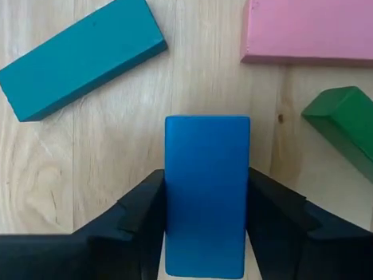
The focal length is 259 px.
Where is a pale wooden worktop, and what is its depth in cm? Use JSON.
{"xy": [13, 184], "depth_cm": 12.9}
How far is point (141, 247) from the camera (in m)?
0.063
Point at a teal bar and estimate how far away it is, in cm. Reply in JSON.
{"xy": [81, 54], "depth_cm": 10.5}
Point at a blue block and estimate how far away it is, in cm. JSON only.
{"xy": [206, 191], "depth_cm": 9.1}
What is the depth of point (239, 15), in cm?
11.0
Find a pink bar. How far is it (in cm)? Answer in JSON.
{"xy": [336, 26], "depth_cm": 9.4}
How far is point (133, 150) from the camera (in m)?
0.121
